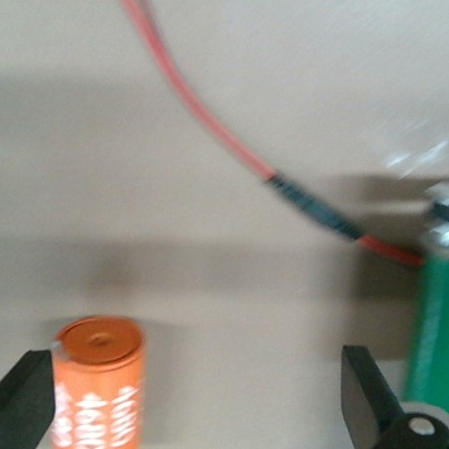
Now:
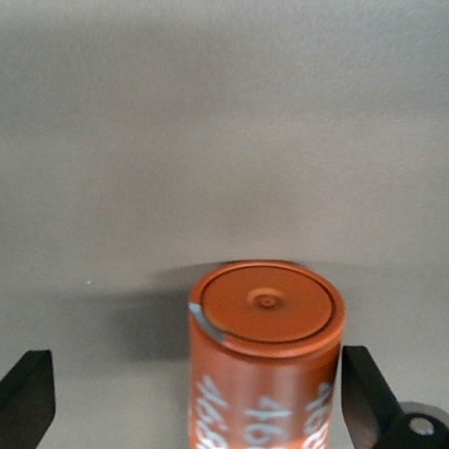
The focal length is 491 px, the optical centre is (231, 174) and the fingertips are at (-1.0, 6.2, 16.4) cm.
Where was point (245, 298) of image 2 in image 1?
[87, 339]
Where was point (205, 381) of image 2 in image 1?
[61, 385]
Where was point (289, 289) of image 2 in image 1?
[116, 334]
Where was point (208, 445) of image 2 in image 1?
[62, 425]
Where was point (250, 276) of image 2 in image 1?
[95, 326]
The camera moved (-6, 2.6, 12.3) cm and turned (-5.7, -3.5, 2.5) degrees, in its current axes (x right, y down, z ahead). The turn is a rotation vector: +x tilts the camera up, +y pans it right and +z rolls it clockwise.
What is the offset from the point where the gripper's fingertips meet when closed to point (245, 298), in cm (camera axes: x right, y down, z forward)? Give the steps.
Match in image 1: (87, 339)
Lens distortion: small
Without the rotation = (87, 339) rotated by (5.7, 3.5, -2.5) degrees = (129, 289)
Shift in x = 129 - 245 = -116 px
Pixels from centre = 129 - 231 = -102 px
Depth = (focal length × move right - pixels from centre × move ahead) / shift = (491 × (-6) - (-102) × 12.3) / (-116) = (-2946 - (-1254.6)) / (-116) = -1691.4 / (-116) = 14.6 cm
Right of the camera = (x - centre x) × depth / focal length = (245 - 231) × 14.6 / 491 = 0.4 cm
Down from the camera = (y - centre y) × depth / focal length = (298 - 174) × 14.6 / 491 = 3.7 cm
Offset = (right, down, depth) - fingertips = (0.4, 3.7, 14.6) - (-1.0, 6.2, 16.4) = (1.4, -2.5, -1.8) cm
Between the fingers? no
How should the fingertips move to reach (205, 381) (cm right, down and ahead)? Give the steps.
Match in image 1: (61, 385)
Lens distortion: small
Without the rotation = (61, 385) rotated by (5.7, 3.5, -2.5) degrees = (107, 332)
Shift in x = 107 - 205 = -98 px
Pixels from centre = 107 - 231 = -124 px
Depth = (focal length × move right - pixels from centre × move ahead) / shift = (491 × (-6) - (-124) × 12.3) / (-98) = (-2946 - (-1525.2)) / (-98) = -1420.8 / (-98) = 14.5 cm
Right of the camera = (x - centre x) × depth / focal length = (205 - 231) × 14.5 / 491 = -0.8 cm
Down from the camera = (y - centre y) × depth / focal length = (381 - 174) × 14.5 / 491 = 6.1 cm
Offset = (right, down, depth) - fingertips = (-0.8, 6.1, 14.5) - (-1.0, 6.2, 16.4) = (0.2, -0.1, -1.9) cm
Between the fingers? yes
